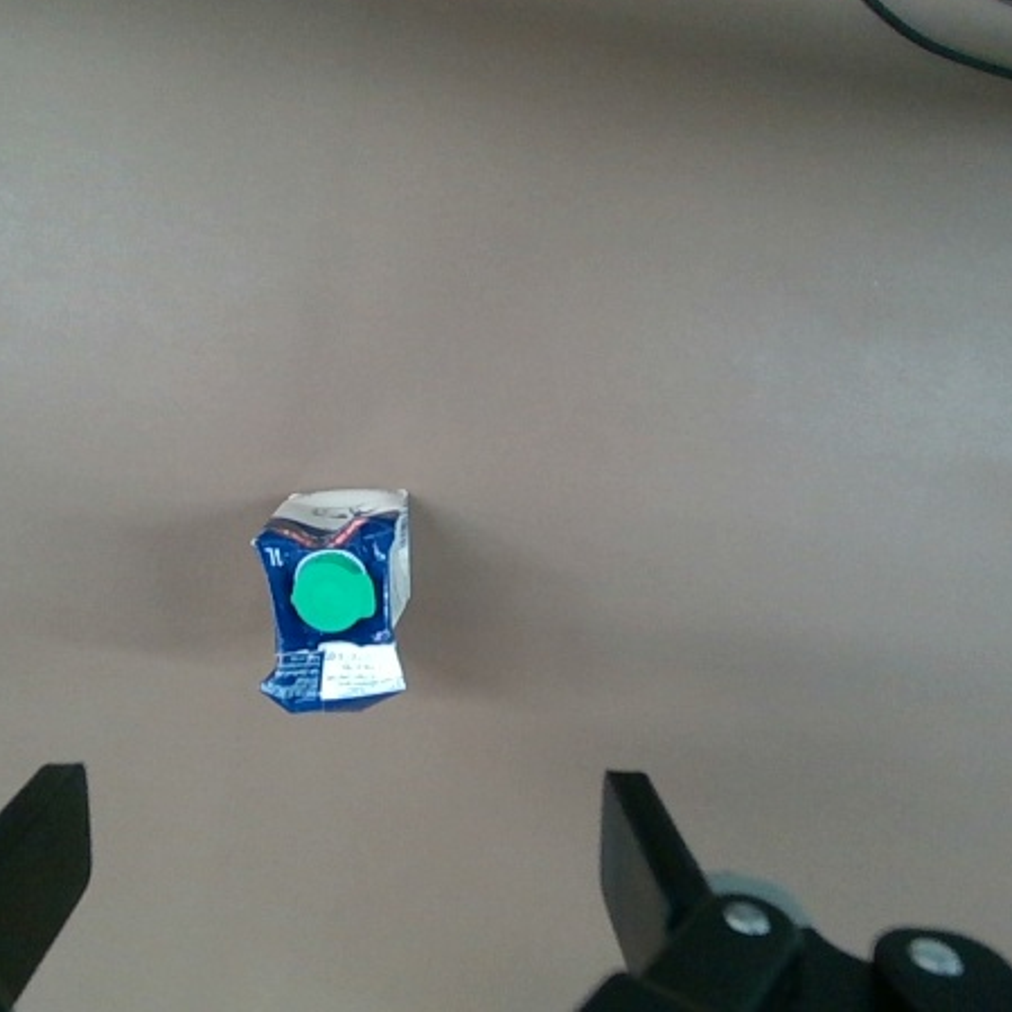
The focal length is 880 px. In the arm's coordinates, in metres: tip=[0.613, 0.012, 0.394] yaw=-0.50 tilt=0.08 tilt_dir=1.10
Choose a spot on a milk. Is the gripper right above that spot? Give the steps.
Milk: at (334, 598)
Spot straight below the gripper: (383, 596)
Offset right in the image ≈ -0.021 m
Offset up in the image ≈ 0.000 m
Image right, in the arm's axes = (cos(yaw), sin(yaw)) = (cos(-0.50), sin(-0.50)) = (0.878, -0.479)
Image up, in the arm's axes = (-sin(yaw), cos(yaw)) = (0.479, 0.878)
Move = offset right × image right + offset up × image up = -0.021 × (0.878, -0.479) + 0.000 × (0.479, 0.878) = (-0.018, 0.010) m
Goal = tip + move = (0.613, 0.012) + (-0.018, 0.010) = (0.595, 0.022) m
Distance to move = √((-0.018)² + 0.010²) = 0.021 m
Lined up (within 0.02 m)? 0.021 ≥ 0.02, so no
